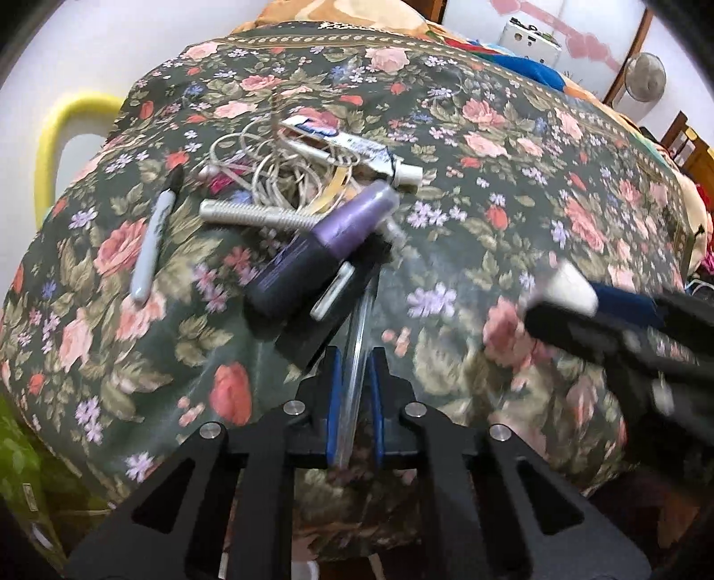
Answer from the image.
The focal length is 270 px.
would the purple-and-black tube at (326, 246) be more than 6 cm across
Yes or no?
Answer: no
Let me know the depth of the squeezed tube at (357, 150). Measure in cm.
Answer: about 16.7 cm
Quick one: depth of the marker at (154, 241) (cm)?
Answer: about 11.1 cm
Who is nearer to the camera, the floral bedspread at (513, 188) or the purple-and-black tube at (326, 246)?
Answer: the purple-and-black tube
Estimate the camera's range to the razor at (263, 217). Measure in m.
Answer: about 0.126 m
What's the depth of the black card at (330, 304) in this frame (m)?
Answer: about 0.127 m
